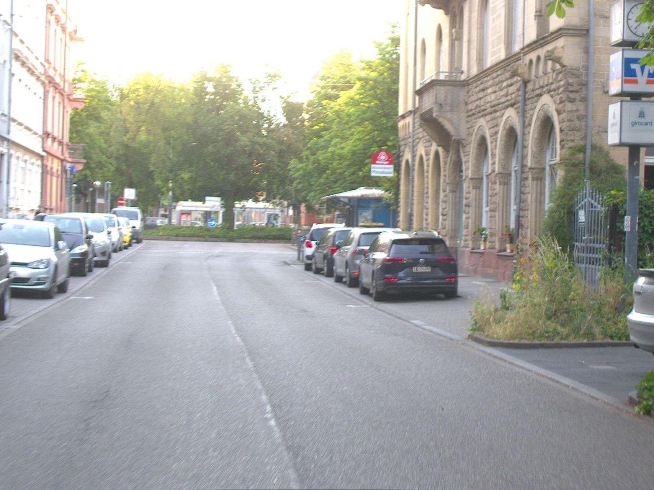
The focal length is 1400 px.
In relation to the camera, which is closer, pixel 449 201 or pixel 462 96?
pixel 462 96

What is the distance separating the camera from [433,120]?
4136cm

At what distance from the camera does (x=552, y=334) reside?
18340mm

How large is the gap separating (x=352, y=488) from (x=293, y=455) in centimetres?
111

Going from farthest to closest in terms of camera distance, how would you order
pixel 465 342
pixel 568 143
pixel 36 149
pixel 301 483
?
1. pixel 36 149
2. pixel 568 143
3. pixel 465 342
4. pixel 301 483

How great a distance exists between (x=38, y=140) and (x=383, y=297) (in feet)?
112

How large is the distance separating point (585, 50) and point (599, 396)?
16666mm

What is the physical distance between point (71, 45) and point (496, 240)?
44985 millimetres

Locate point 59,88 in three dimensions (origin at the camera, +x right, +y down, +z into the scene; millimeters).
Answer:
(-13533, -7872, 70719)

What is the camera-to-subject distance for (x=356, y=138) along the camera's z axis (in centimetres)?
7867

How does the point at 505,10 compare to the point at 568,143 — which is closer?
the point at 568,143

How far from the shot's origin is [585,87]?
28627mm

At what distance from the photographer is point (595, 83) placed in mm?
28626

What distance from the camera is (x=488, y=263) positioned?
37.1 meters

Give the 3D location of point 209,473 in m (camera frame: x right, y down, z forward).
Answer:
(-0.70, 1.36, 8.38)

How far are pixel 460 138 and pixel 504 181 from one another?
20.4ft

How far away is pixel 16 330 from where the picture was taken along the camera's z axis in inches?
715

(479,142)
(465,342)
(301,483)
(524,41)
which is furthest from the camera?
(479,142)

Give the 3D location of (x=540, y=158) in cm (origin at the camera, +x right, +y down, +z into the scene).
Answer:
(485, -197, 3195)

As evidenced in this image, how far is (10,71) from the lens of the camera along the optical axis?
2066 inches

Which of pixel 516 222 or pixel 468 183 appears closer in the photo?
pixel 516 222

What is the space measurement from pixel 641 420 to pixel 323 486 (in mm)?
4343

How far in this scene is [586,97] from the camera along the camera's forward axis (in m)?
28.6
